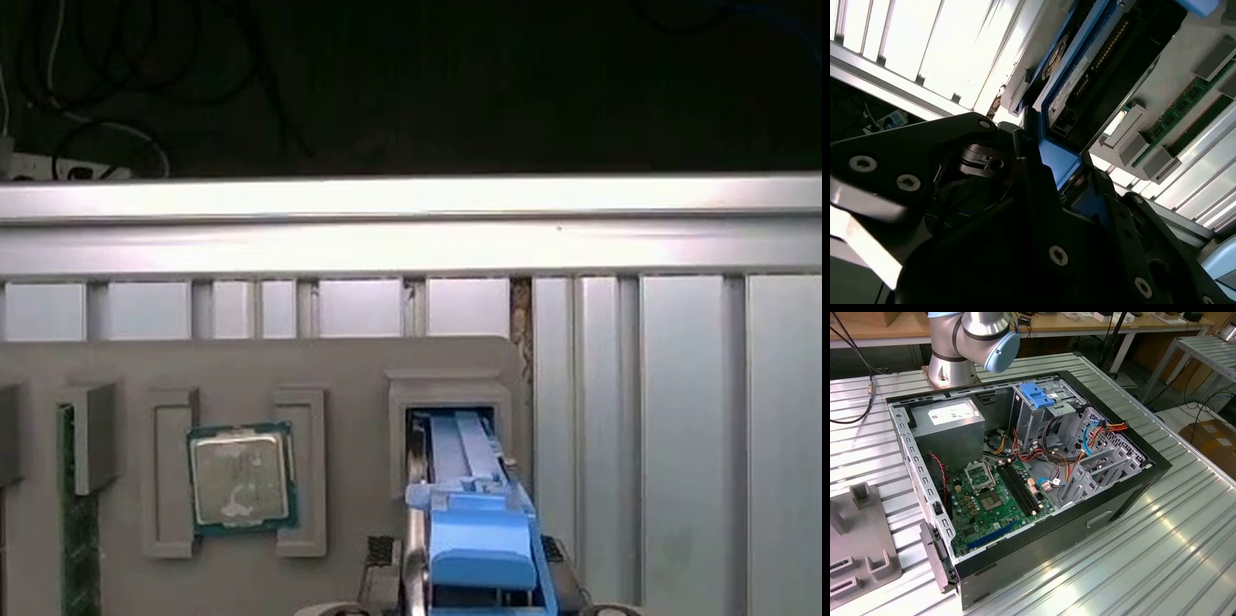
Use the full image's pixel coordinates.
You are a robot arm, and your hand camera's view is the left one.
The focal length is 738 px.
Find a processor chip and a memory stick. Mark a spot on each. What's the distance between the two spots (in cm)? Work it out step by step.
Processor chip: at (242, 476), depth ~ 25.7 cm
Memory stick: at (70, 572), depth ~ 24.6 cm
Gap across the image ~ 6.4 cm
Depth gap = 25.7 - 24.6 = 1.1 cm
Straight-line distance = sqrt(gap across the image**2 + depth gap**2) = sqrt(6.4**2 + 1.1**2) = 6.5 cm
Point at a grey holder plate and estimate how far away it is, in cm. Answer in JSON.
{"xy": [341, 366], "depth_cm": 26.9}
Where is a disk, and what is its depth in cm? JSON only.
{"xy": [478, 569], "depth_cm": 12.0}
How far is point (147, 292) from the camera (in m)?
0.278
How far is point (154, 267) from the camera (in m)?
0.278
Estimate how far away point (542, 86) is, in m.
1.120
